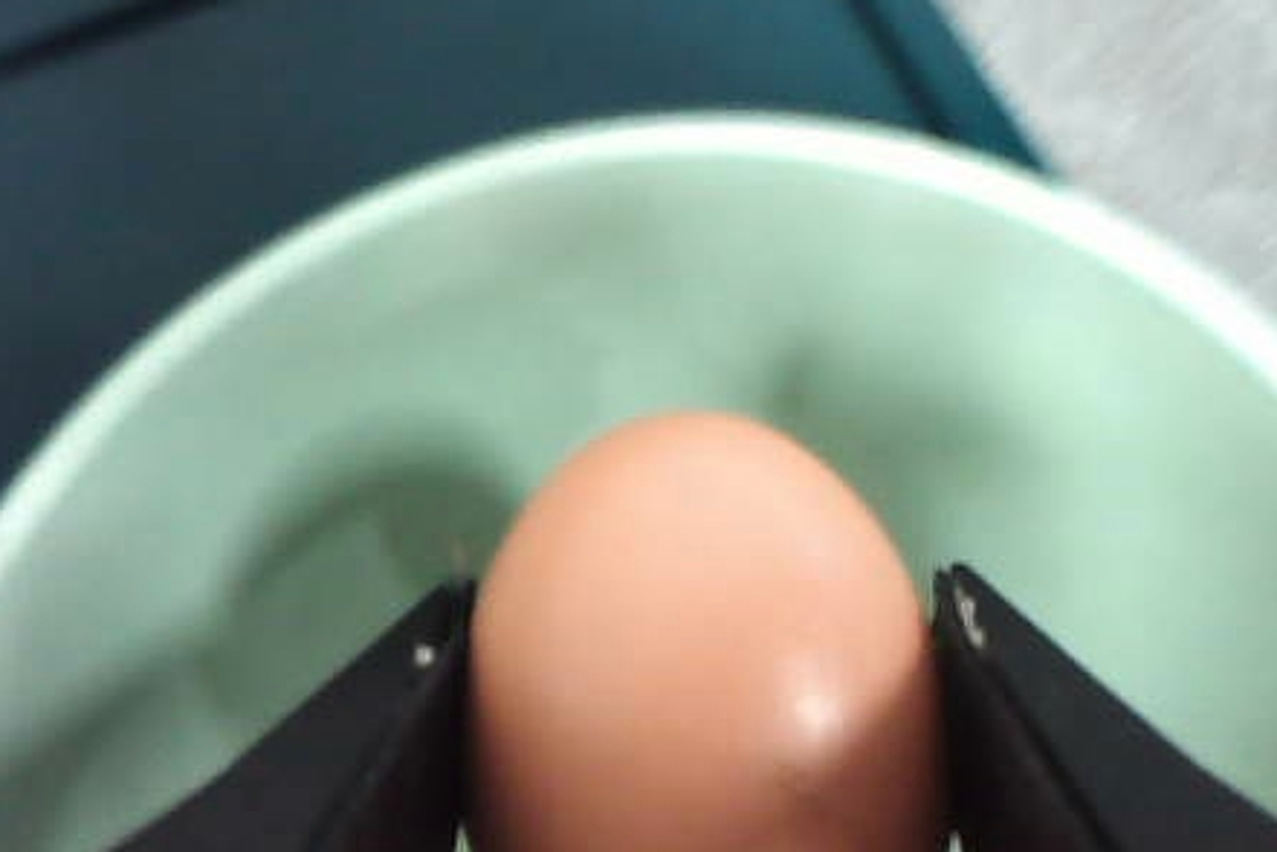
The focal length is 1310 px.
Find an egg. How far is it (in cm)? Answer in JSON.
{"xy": [710, 752], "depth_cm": 9.9}
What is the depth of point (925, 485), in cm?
15.4
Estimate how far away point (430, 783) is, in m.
0.101
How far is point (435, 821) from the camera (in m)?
0.103
